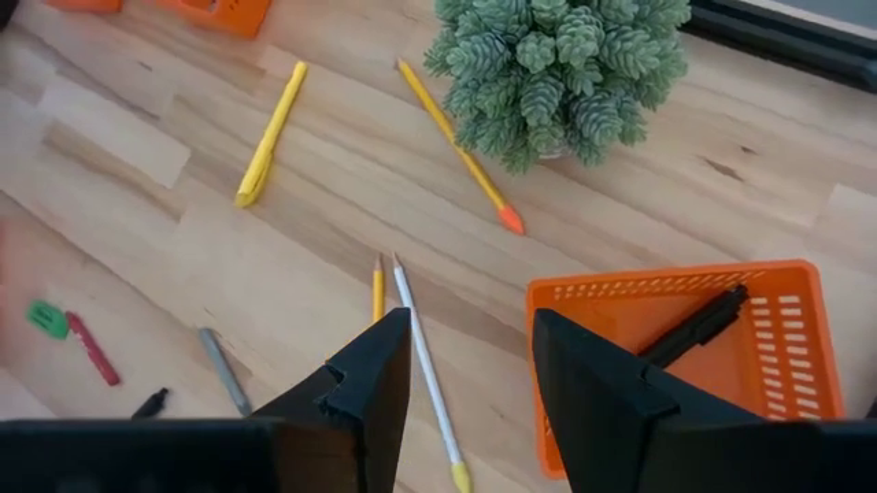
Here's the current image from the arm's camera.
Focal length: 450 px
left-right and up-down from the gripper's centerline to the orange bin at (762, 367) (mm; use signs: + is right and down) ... (194, 111)
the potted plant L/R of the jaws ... right
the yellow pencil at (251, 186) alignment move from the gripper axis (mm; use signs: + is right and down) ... (-167, 27)
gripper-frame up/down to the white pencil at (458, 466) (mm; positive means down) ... 197
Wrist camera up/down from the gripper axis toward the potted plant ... up
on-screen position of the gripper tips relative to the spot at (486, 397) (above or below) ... above
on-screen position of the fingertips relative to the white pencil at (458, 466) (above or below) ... above
